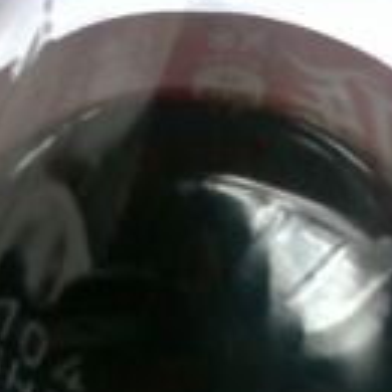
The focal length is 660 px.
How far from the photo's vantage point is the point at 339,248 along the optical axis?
6.3 cm

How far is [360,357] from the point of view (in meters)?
0.063

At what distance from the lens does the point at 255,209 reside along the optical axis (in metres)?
0.063

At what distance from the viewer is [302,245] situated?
6.3 cm

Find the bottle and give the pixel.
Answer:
[221,263]

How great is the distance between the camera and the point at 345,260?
0.208ft

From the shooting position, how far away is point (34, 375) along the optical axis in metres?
0.062

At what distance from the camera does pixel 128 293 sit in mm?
61

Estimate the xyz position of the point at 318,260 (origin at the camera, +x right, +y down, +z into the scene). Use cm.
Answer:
(1.1, 0.6, 6.3)

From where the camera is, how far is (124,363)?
61 mm
